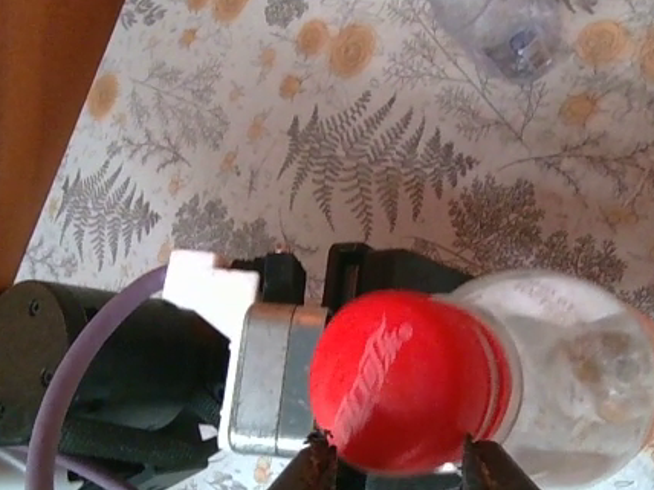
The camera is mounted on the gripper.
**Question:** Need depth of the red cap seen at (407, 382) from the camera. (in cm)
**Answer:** 9.4 cm

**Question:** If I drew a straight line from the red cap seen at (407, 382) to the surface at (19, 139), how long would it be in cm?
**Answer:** 68.0 cm

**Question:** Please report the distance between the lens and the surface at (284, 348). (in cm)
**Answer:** 16.1 cm

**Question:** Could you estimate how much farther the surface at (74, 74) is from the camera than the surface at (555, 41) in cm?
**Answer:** 34.8 cm

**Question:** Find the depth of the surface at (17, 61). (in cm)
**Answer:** 63.6 cm

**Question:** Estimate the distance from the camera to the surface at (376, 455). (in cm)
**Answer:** 9.6 cm

